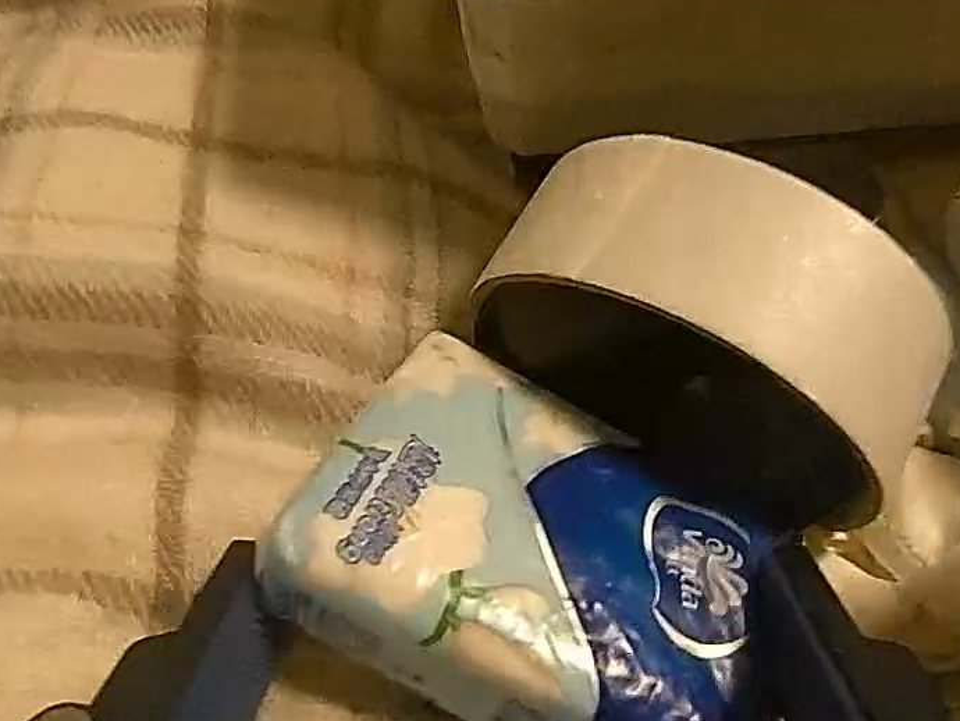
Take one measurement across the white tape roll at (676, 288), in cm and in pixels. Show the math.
True size ≈ 7.3 cm
Opposite edges: (535, 196), (918, 436)
Apparent size = √((918 - 535)² + (436 - 196)²) = 452 px
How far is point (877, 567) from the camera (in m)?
0.143
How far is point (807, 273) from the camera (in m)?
0.116
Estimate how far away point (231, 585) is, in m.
0.099
